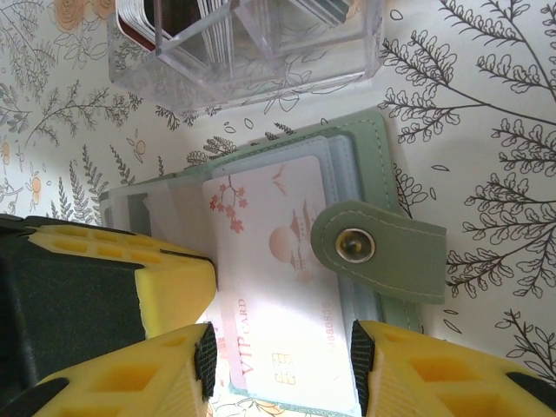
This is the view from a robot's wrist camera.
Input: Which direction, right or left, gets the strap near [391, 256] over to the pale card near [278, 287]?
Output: left
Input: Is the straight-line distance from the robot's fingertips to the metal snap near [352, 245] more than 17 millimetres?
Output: Yes.
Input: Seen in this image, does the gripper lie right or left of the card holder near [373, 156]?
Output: left
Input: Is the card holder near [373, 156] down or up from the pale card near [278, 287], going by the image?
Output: up
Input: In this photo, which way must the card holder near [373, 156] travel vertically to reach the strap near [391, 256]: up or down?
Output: down
